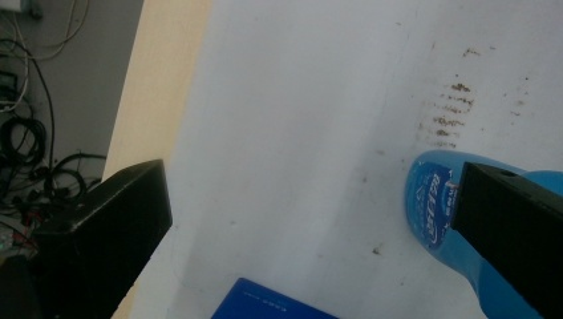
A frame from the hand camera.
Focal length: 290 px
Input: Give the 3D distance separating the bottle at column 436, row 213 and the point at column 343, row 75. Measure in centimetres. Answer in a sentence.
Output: The bottle at column 436, row 213 and the point at column 343, row 75 are 15.8 centimetres apart.
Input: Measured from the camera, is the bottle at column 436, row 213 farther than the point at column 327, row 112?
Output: No
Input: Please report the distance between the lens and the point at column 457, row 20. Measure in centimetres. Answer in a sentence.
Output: The distance from the camera to the point at column 457, row 20 is 26.9 centimetres.
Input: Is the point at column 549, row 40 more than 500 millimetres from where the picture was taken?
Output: No
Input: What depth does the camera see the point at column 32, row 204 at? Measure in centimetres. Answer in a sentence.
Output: In this image, the depth of the point at column 32, row 204 is roughly 116.0 centimetres.
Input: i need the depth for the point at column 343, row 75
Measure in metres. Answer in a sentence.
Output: From the viewpoint of this photo, the point at column 343, row 75 is 0.289 metres away.
